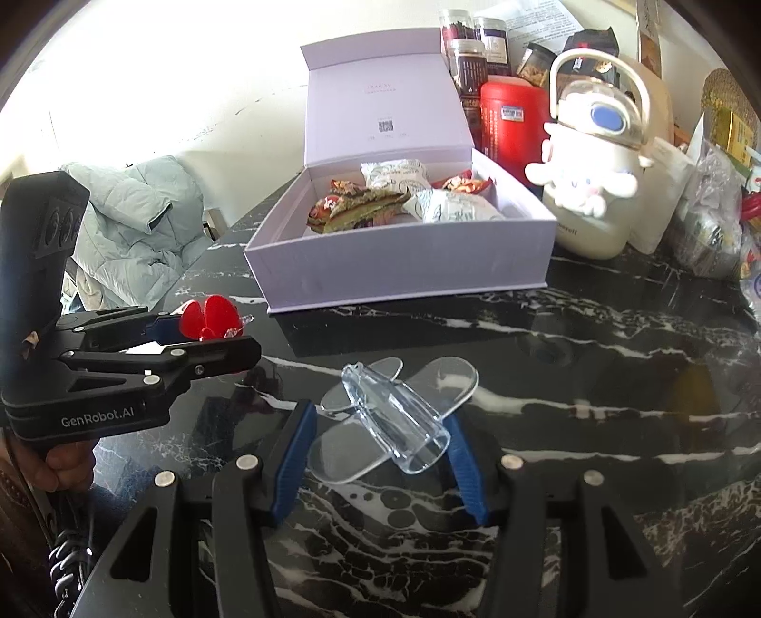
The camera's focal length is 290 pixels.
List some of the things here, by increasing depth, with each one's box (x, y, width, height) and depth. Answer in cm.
1. white plush toy: [526, 140, 112, 79]; 16.5 cm
2. snack packet: [404, 189, 100, 34]; 21.7 cm
3. snack packet: [307, 181, 102, 52]; 23.9 cm
4. red canister: [480, 77, 71, 108]; 26.7 cm
5. snack packet: [431, 169, 62, 25]; 28.1 cm
6. snack packet: [361, 159, 70, 35]; 28.9 cm
7. lavender gift box: [244, 29, 312, 284]; 32.4 cm

